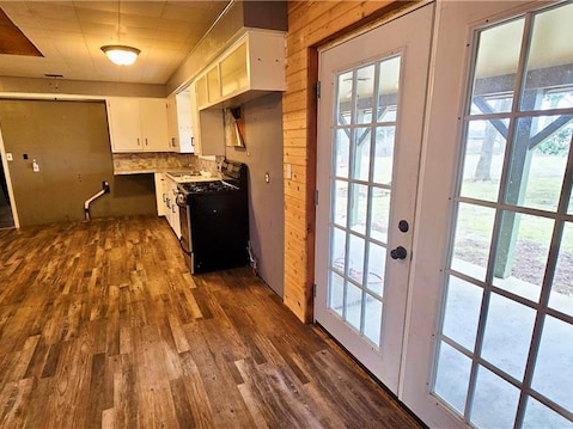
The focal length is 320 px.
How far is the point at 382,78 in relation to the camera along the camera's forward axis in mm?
1685

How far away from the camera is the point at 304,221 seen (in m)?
2.45

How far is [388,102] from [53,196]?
6.12 m

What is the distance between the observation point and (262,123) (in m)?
2.99

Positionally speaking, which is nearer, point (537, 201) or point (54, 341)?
point (537, 201)

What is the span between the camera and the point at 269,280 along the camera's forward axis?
3.19 m

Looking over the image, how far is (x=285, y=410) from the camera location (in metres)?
1.75

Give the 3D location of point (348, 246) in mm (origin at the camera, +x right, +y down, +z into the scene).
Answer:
(391, 206, 2084)

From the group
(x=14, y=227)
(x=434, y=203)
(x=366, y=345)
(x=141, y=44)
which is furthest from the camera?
(x=14, y=227)

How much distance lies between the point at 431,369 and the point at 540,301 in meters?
0.66

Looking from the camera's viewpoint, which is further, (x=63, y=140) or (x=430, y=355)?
(x=63, y=140)

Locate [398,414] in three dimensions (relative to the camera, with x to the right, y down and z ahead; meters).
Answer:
(0.59, 1.05, 1.73)

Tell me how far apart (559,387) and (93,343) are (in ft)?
8.56

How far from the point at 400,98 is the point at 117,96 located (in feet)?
18.3

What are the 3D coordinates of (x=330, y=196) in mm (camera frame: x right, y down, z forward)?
(293, -122, 2201)

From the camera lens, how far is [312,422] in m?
1.67

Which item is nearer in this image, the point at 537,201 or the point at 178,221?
the point at 537,201

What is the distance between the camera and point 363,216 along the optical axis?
1.91 m

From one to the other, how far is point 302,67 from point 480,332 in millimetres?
1883

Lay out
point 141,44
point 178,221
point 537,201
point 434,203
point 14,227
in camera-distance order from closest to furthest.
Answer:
point 537,201, point 434,203, point 141,44, point 178,221, point 14,227

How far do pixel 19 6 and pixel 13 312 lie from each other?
248 centimetres

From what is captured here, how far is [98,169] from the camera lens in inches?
228

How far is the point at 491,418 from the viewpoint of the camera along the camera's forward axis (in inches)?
53.0
